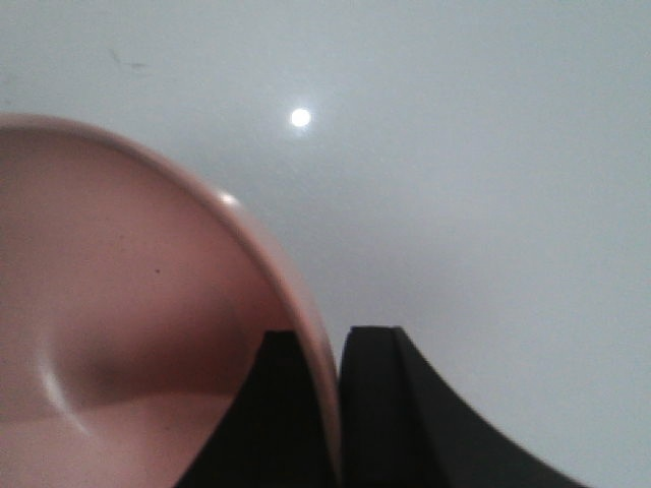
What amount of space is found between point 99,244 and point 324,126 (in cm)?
19.4

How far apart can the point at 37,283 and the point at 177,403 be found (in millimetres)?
56

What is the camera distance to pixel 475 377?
0.852ft

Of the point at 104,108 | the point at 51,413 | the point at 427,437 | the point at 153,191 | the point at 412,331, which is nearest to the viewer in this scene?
the point at 427,437

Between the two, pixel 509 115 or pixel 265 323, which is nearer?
pixel 265 323

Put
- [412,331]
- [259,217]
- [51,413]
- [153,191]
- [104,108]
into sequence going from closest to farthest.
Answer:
[153,191] < [51,413] < [412,331] < [259,217] < [104,108]

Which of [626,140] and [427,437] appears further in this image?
[626,140]

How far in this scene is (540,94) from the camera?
0.997ft

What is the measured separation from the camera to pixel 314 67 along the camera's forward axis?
1.077 ft

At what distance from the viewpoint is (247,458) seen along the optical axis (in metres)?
0.077

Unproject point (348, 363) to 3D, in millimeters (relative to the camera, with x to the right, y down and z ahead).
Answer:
(5, 26, 99)

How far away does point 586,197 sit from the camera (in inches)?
11.10

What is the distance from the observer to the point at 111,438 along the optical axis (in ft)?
0.516

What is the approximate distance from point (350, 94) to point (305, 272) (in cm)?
11.9

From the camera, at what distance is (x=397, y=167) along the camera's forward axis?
0.300m

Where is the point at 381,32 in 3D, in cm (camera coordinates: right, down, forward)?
(3.9, -13.2, 33.1)

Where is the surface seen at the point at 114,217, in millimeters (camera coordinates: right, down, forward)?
(-58, -4, 139)

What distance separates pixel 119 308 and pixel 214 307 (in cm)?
3.0

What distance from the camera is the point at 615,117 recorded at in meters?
0.294

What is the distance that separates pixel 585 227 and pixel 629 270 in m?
0.031

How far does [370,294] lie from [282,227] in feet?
0.216

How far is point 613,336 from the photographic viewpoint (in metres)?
0.259

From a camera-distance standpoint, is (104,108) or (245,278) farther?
(104,108)
